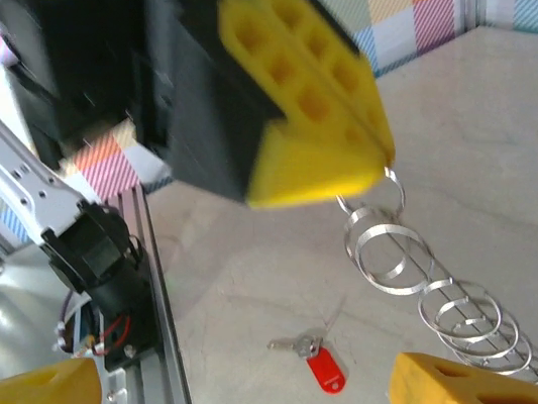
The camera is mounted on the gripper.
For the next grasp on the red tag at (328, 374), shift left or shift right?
right
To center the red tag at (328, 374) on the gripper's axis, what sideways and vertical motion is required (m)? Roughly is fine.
right 0.08; down 0.20
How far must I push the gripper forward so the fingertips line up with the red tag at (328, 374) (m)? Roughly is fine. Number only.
0.19
